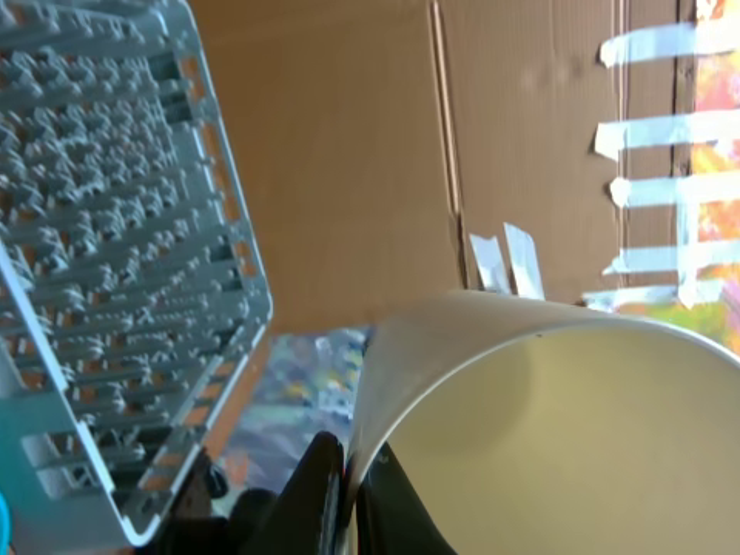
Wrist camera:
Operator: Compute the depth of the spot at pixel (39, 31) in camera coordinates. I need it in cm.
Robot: approx. 45.1 centimeters
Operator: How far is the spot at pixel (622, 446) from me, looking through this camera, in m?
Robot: approx. 0.127 meters
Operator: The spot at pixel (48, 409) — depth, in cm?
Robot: approx. 35.5 centimeters
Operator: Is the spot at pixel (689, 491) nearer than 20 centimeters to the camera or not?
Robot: yes
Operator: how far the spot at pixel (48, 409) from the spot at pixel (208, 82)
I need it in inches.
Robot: approx. 20.9 inches
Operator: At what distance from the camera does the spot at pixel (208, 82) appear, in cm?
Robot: approx. 72.3 centimeters
